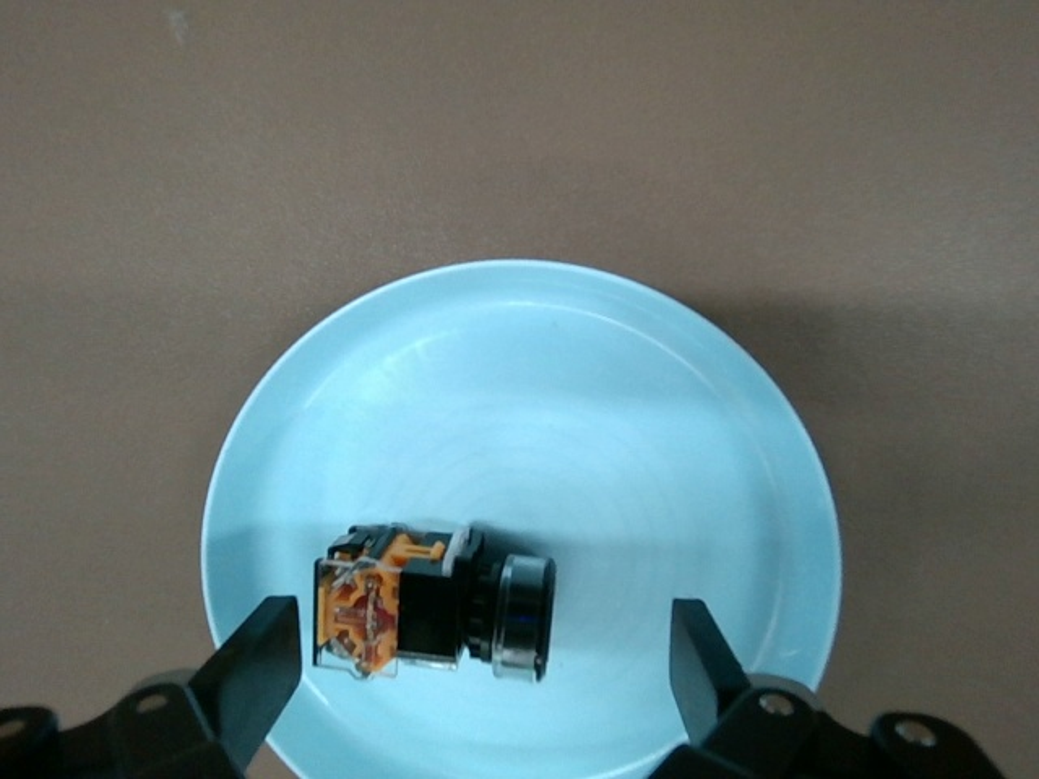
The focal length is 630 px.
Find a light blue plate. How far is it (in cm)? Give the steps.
Location: (549, 404)
Endpoints: (205, 519), (835, 519)
Apparent size = 835 − 205 = 630 px
Actual size ≈ 18.1 cm
Depth = focal length × actual size / apparent size = 630 × 18.1 / 630 = 18.1 cm
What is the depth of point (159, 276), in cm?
19.5
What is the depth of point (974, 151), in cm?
17.7
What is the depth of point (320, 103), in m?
0.185
